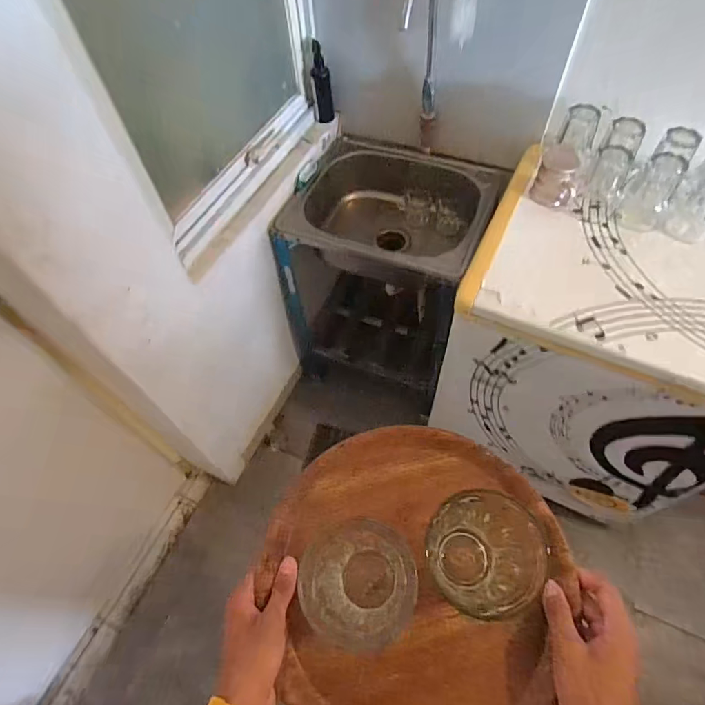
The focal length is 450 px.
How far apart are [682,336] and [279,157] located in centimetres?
96.0

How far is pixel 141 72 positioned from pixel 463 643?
933 millimetres

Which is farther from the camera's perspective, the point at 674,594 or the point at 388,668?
the point at 674,594

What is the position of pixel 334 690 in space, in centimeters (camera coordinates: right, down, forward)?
(-1.6, 30.1, 40.4)

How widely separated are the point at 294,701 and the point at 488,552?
21.9cm

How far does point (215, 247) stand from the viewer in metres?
1.02

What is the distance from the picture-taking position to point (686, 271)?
0.85 m

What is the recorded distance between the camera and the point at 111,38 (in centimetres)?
69.4

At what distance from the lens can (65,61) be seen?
591 mm

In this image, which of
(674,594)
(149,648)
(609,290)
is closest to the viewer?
(609,290)

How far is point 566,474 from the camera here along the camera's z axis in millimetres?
1201

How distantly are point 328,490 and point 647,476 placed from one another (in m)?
0.90

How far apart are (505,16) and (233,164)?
68.6cm

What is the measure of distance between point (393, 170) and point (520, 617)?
108.8cm

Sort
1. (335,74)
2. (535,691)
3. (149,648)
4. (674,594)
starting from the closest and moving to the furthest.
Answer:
(535,691), (335,74), (149,648), (674,594)

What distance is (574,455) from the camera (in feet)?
3.75

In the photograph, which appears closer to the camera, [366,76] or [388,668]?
[388,668]

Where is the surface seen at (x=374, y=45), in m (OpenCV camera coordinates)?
(0.053, -0.751, 1.107)

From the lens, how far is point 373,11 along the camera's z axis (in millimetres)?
1059

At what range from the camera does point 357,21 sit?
3.518 feet

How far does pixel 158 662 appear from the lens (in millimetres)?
1334

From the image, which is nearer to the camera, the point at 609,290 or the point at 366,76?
the point at 609,290

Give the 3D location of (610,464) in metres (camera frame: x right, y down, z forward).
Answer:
(0.619, 0.269, 1.088)
